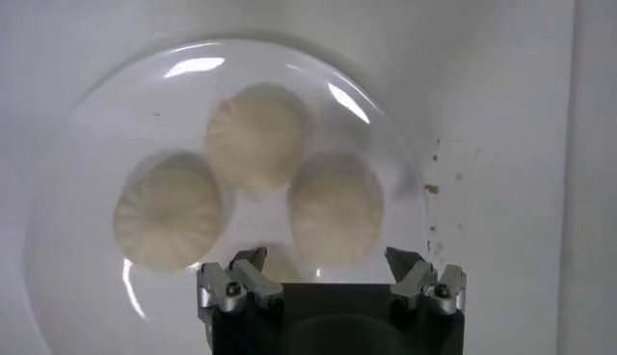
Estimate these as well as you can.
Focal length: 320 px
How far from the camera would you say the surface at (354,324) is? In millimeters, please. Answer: The surface at (354,324) sits about 131 millimeters away.
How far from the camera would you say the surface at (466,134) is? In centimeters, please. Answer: Roughly 30.4 centimeters from the viewpoint.
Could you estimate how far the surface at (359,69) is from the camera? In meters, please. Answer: Depth: 0.288 meters.
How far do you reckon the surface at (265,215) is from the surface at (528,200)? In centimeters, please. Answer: Approximately 26.2 centimeters.
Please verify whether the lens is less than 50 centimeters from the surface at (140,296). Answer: Yes.
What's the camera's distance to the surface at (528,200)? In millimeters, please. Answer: I'd estimate 316 millimeters.
